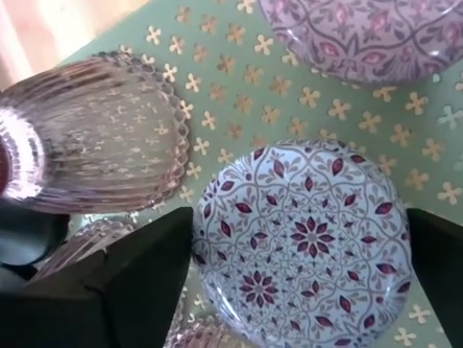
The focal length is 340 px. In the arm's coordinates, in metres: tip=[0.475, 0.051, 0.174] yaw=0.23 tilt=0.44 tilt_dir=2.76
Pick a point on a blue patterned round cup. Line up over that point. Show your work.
Blue patterned round cup: at (305, 237)
Going straight down, the gripper lands at: (301, 222)
Gap right in the picture ≈ 0.008 m
Gap up in the picture ≈ 0.003 m
Picture right, in the arm's axes = (cos(yaw), sin(yaw)) = (cos(0.23), sin(0.23)) = (0.974, 0.228)
Picture up, in the arm's axes = (-sin(yaw), cos(yaw)) = (-0.228, 0.974)
Move = gap right · picture right + gap up · picture up = 0.008 · (0.974, 0.228) + 0.003 · (-0.228, 0.974) = (0.007, 0.005) m
New position = tip + move = (0.475, 0.051) + (0.007, 0.005) = (0.482, 0.056) m
Distance to move = √(0.007² + 0.005²) = 0.009 m
Lined up before moving (within 0.02 m)? 0.009 < 0.02, so yes
